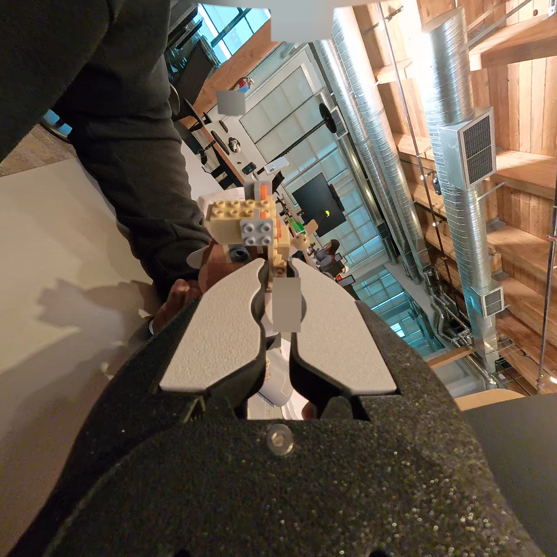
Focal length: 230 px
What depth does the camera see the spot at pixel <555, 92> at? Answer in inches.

That's 83.2 inches.

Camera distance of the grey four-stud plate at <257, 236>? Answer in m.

It's about 0.122 metres away.

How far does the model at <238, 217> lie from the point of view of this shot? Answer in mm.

It's 122 millimetres away.

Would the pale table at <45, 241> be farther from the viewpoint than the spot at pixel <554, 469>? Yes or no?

No.

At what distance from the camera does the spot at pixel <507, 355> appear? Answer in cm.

499.1 centimetres, roughly.

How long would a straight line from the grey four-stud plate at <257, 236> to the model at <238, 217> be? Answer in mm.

I get 14 millimetres.

